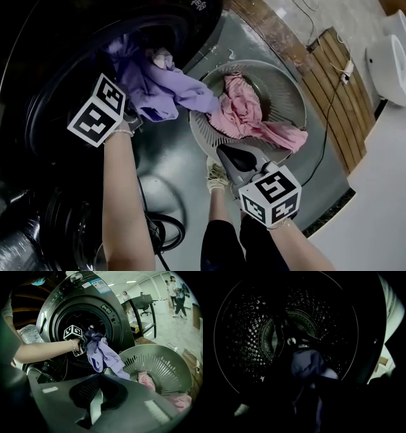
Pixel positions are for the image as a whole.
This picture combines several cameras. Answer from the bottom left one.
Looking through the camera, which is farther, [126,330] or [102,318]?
[126,330]

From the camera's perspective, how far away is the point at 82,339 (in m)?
0.25

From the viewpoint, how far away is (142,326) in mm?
588

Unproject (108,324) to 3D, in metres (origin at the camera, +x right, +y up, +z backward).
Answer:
(0.037, 0.148, -0.237)

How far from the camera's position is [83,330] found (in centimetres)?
63.8

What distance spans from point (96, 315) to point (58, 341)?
0.30 m

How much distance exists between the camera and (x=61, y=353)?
0.19 meters

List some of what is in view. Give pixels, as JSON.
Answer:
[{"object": "basket", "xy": [159, 360]}, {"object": "desk", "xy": [140, 303]}, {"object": "purple garment", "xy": [102, 354]}]

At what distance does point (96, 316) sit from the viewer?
0.21 metres

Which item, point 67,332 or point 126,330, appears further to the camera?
point 126,330

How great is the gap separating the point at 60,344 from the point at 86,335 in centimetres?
17.9

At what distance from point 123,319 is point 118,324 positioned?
0.04 m

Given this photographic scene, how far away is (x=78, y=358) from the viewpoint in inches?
14.51

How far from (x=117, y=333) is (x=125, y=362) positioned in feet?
0.61

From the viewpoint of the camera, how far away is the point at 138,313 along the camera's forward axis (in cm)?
41.3

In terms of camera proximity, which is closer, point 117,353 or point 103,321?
point 103,321

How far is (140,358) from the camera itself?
238mm

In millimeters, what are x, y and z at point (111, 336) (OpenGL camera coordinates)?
(60, 90, -277)
